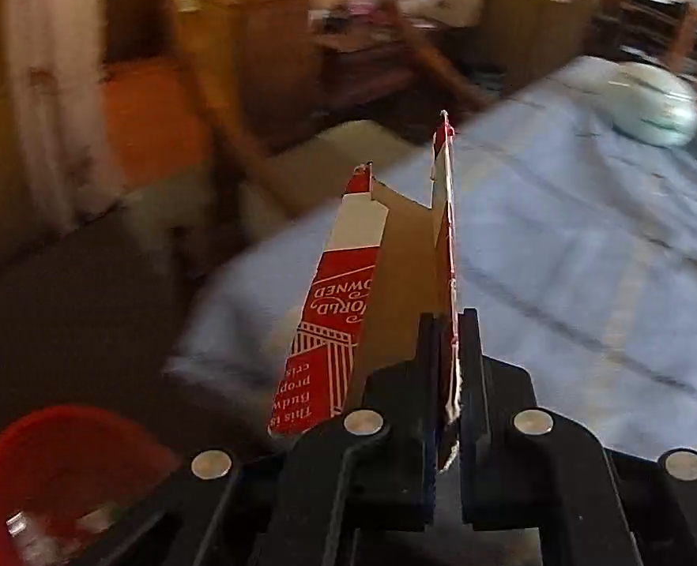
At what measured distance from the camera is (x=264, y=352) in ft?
0.810

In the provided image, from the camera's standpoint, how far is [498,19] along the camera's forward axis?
2.142m

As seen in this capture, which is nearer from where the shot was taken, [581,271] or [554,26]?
[581,271]

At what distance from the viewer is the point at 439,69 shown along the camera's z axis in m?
0.875

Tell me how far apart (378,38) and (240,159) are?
4.825 ft

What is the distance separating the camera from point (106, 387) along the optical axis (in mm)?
1031

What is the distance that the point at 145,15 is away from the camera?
2.698 m

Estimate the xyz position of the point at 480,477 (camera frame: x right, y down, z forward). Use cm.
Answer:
(1.9, 3.1, 7.1)

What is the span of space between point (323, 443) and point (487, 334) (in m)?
0.206

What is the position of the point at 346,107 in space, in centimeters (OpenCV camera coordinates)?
(-2.1, -65.4, 175.0)

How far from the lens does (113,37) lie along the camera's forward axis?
260.7cm

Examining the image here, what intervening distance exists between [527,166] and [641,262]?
0.469 feet

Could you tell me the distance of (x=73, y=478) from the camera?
1.351 ft

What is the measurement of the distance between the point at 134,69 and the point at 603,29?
349.1cm

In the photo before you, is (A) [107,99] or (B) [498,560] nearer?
(B) [498,560]

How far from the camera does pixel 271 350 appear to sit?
9.62 inches

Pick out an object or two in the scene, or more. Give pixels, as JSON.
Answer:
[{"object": "red bin", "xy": [53, 479]}, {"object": "wooden chair", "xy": [235, 77]}]

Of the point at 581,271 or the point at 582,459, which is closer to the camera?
the point at 582,459
